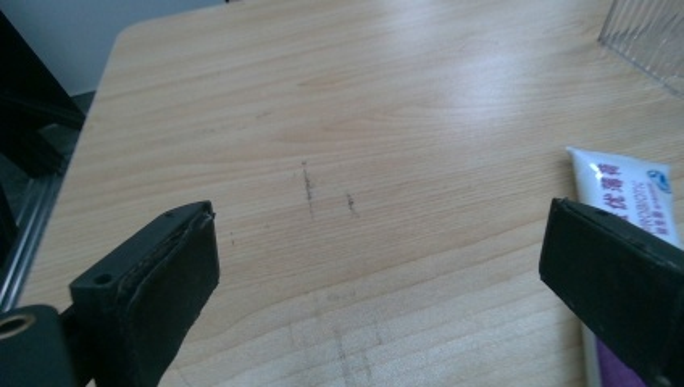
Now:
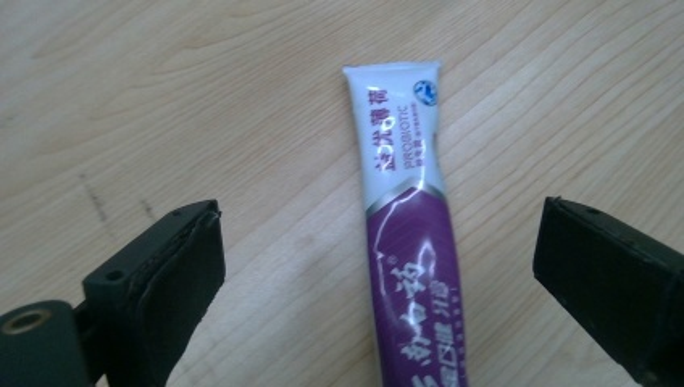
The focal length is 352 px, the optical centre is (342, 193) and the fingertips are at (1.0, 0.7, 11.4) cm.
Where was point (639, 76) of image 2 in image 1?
out of view
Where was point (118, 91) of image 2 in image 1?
[353, 117]
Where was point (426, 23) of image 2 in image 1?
[648, 138]
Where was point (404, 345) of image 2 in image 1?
out of view
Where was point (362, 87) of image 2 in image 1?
[590, 161]
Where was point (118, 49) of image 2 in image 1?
[362, 94]
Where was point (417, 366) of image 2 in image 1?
out of view
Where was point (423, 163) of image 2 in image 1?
[667, 233]
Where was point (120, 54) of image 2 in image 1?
[363, 96]
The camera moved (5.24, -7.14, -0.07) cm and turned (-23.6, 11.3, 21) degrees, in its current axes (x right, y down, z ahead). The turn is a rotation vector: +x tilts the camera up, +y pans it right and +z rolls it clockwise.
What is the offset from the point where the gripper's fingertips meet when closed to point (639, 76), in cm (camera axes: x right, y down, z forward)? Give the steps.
Match in image 1: out of view, so can't triangulate
Depth ≈ 16.4 cm
Right of the camera ≈ 14.0 cm
Down from the camera ≈ -5.5 cm
From the fingertips = (right, down, depth) - fingertips = (14.0, -5.5, 16.4) - (1.0, 0.7, 11.4) = (13.0, -6.2, 5.0) cm
Would closing now pinch that exact spot? no
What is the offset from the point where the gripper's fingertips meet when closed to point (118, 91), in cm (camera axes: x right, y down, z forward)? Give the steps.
Match in image 1: (353, 117)
Lens distortion: small
Without the rotation = (353, 117) rotated by (23.6, -11.3, -21) degrees = (213, -46)
Disparity in y = -46 - 91 = -137 px
Pixels from centre = -46 - 193 = -239 px
Depth = (focal length · move down - pixels from centre · move ahead) / disparity = (352 · (-7.14) - (-239) · (-0.07)) / (-137) = (-2513.28 - 16.73) / (-137) = -2530.01 / (-137) = 18.5 cm
Right of the camera ≈ -11.9 cm
Down from the camera ≈ -5.5 cm
From the fingertips = (right, down, depth) - fingertips = (-11.9, -5.5, 18.5) - (1.0, 0.7, 11.4) = (-12.9, -6.2, 7.1) cm
Would closing now pinch that exact spot? no
